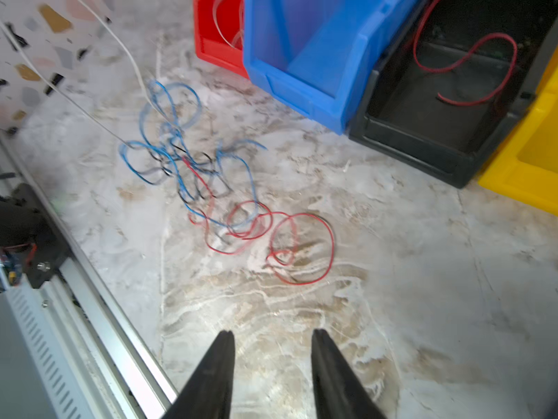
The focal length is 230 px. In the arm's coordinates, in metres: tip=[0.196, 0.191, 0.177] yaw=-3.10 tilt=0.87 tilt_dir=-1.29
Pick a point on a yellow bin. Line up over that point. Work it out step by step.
Yellow bin: pixel (535, 170)
Where the gripper would land: (317, 320)
Offset right in the image ≈ 0.190 m
Offset up in the image ≈ 0.110 m
Image right, in the arm's axes = (cos(yaw), sin(yaw)) = (cos(-3.10), sin(-3.10)) = (-0.999, -0.042)
Image up, in the arm's axes = (-sin(yaw), cos(yaw)) = (0.042, -0.999)
Move = offset right · image right + offset up · image up = 0.190 · (-0.999, -0.042) + 0.110 · (0.042, -0.999) = (-0.185, -0.118) m
Target = tip + move = (0.196, 0.191) + (-0.185, -0.118) = (0.011, 0.073) m
Length of the move = √((-0.185)² + (-0.118)²) = 0.219 m
Lined up to begin with (within 0.02 m)? 0.219 ≥ 0.02, so no
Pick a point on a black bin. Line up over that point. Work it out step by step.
Black bin: pixel (393, 105)
Where the gripper would land: (317, 320)
Offset right in the image ≈ 0.108 m
Offset up in the image ≈ 0.228 m
Image right, in the arm's axes = (cos(yaw), sin(yaw)) = (cos(-3.10), sin(-3.10)) = (-0.999, -0.042)
Image up, in the arm's axes = (-sin(yaw), cos(yaw)) = (0.042, -0.999)
Move = offset right · image right + offset up · image up = 0.108 · (-0.999, -0.042) + 0.228 · (0.042, -0.999) = (-0.098, -0.232) m
Target = tip + move = (0.196, 0.191) + (-0.098, -0.232) = (0.098, -0.041) m
Length of the move = √((-0.098)² + (-0.232)²) = 0.252 m
Lined up to begin with (within 0.02 m)? 0.252 ≥ 0.02, so no
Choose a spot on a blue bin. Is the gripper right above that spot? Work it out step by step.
Blue bin: pixel (314, 44)
Where the gripper would land: (317, 320)
Offset right in the image ≈ 0.018 m
Offset up in the image ≈ 0.352 m
Image right, in the arm's axes = (cos(yaw), sin(yaw)) = (cos(-3.10), sin(-3.10)) = (-0.999, -0.042)
Image up, in the arm's axes = (-sin(yaw), cos(yaw)) = (0.042, -0.999)
Move = offset right · image right + offset up · image up = 0.018 · (-0.999, -0.042) + 0.352 · (0.042, -0.999) = (-0.003, -0.352) m
Target = tip + move = (0.196, 0.191) + (-0.003, -0.352) = (0.193, -0.161) m
Length of the move = √((-0.003)² + (-0.352)²) = 0.352 m
Lined up (within 0.02 m)? 0.352 ≥ 0.02, so no
